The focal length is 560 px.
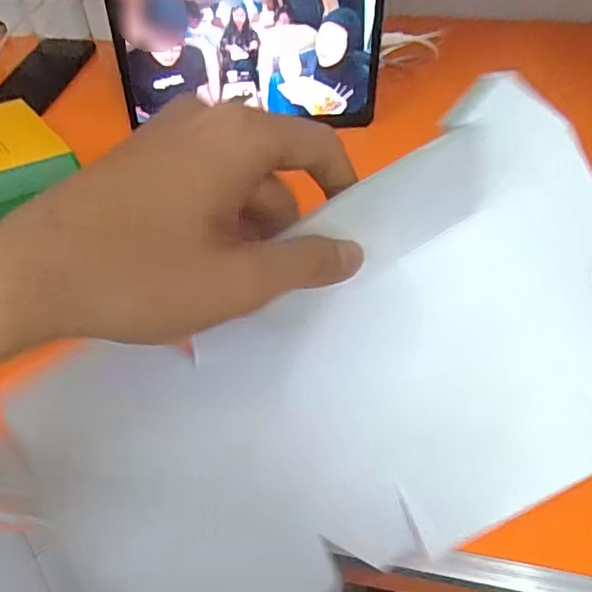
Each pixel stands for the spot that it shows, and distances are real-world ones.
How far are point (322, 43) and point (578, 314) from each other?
0.40 m

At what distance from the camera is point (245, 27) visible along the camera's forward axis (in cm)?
54.0

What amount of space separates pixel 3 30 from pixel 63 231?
0.77 meters

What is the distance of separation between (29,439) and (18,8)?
693 mm

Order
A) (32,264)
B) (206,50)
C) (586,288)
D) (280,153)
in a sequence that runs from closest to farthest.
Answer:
(32,264), (280,153), (586,288), (206,50)

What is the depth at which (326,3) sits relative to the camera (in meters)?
0.53

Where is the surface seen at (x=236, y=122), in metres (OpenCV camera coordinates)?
(-0.019, -0.055, 0.183)

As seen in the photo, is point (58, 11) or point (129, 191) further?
point (58, 11)

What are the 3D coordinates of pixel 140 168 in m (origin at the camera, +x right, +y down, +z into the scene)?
(-0.048, -0.039, 0.173)

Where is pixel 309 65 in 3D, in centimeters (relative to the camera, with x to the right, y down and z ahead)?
(1.1, -22.3, 56.6)

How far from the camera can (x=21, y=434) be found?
10.72 inches

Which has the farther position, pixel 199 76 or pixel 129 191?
pixel 199 76

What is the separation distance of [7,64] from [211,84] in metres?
0.32

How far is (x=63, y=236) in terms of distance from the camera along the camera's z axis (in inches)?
6.42

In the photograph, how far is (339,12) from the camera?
0.54 meters

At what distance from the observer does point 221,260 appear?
0.17 metres

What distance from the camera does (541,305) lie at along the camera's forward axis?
255mm

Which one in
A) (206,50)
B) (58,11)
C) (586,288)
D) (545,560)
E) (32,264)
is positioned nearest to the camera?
(32,264)

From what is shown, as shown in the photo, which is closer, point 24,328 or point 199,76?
point 24,328

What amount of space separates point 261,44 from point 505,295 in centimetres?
39.9

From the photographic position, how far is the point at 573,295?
9.91 inches

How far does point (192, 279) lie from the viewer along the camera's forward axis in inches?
6.73

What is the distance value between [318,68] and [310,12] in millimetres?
50
